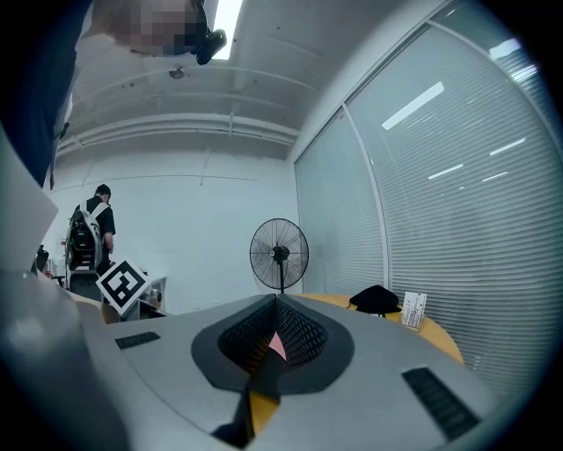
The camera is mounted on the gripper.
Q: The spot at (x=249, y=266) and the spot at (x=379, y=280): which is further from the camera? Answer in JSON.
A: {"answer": "spot at (x=249, y=266)"}
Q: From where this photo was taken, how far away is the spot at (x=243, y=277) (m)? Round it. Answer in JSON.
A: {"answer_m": 1.5}
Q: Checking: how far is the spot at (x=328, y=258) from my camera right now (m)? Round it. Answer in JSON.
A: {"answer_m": 1.2}
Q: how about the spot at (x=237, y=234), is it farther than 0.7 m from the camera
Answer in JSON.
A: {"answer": true}
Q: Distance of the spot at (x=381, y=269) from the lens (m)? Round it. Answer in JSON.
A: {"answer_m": 0.7}
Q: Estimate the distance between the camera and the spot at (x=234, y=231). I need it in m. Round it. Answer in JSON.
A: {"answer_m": 1.6}
